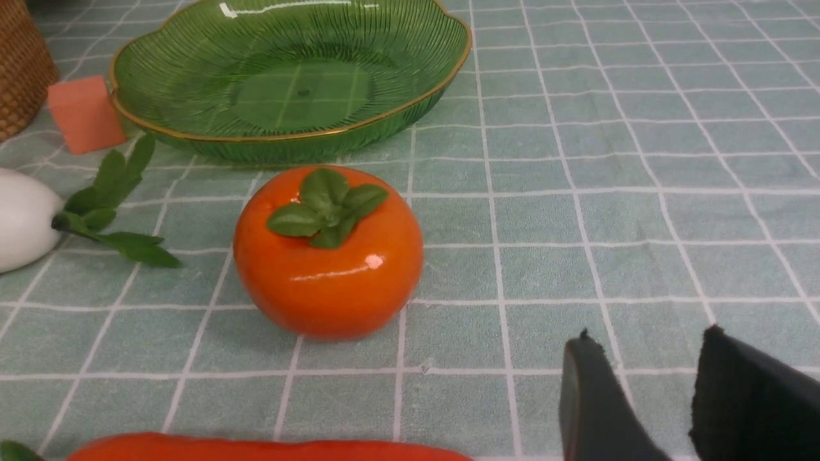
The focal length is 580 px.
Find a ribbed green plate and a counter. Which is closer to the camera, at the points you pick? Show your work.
Ribbed green plate: at (191, 64), depth ~ 45.4 cm
Counter: at (608, 191), depth ~ 34.4 cm
Comparison: 34.4 < 45.4
Closer to the camera: counter
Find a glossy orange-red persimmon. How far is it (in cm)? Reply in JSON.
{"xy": [326, 269], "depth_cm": 23.8}
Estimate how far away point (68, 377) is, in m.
0.27
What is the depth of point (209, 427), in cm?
24.8
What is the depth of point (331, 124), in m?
0.41
